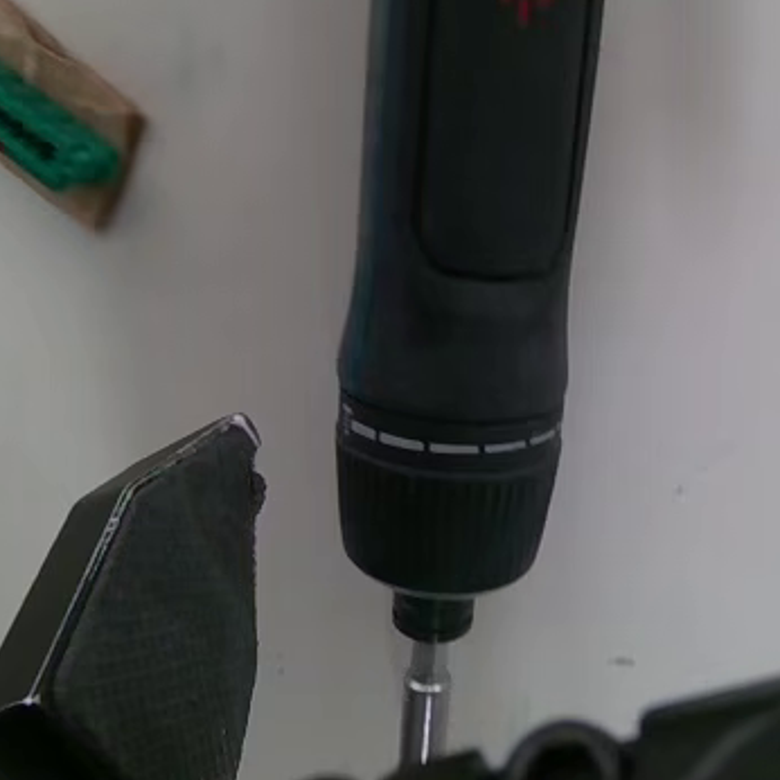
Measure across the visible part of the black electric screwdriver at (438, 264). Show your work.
Physical size ≈ 3.0 cm
Edges: (359, 257), (568, 276)
Apparent size = √((568 - 359)² + (276 - 257)²) = 210 px
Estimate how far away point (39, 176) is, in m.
0.159
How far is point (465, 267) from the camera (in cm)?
12.1
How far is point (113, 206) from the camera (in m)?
0.166
